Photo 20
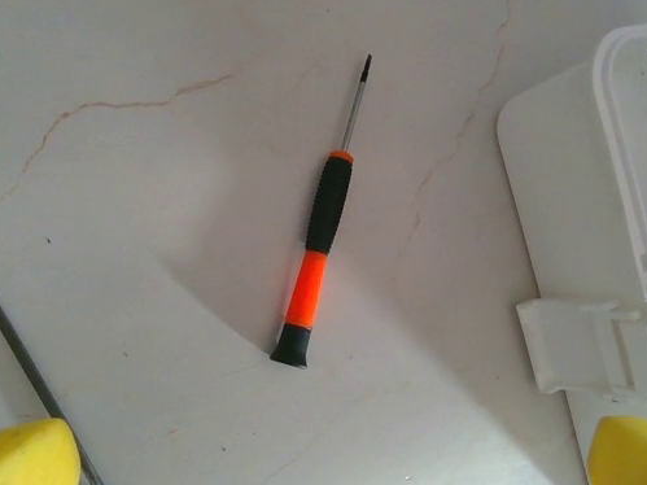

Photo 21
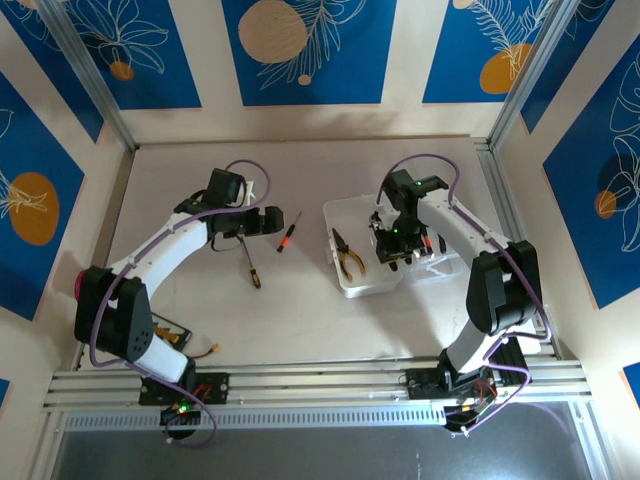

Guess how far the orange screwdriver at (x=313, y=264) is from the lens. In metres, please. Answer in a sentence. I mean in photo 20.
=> It's about 0.215 m away.
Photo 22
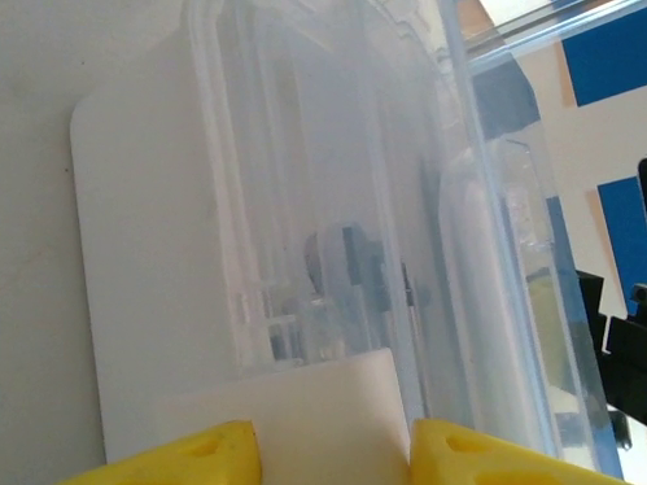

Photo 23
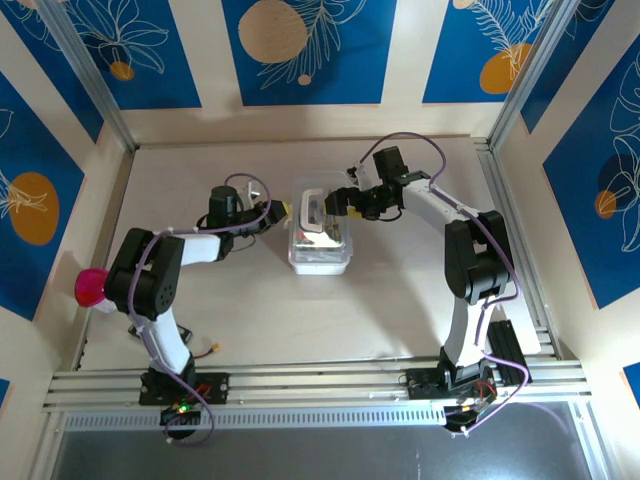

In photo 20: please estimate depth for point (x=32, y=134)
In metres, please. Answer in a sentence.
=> Its depth is about 0.187 m.
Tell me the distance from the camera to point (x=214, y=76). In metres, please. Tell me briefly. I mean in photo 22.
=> Somewhere near 0.129 m.
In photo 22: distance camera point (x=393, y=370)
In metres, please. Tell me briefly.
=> Around 0.096 m.
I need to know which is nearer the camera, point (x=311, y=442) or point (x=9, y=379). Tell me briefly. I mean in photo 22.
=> Point (x=311, y=442), by the look of it.
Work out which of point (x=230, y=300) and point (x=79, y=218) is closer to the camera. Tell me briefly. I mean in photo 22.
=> Should be point (x=230, y=300).
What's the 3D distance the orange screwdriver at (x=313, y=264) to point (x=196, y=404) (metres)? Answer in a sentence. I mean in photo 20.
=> My estimate is 0.074 m.
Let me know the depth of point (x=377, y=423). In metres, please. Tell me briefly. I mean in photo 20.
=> Close to 0.232 m.
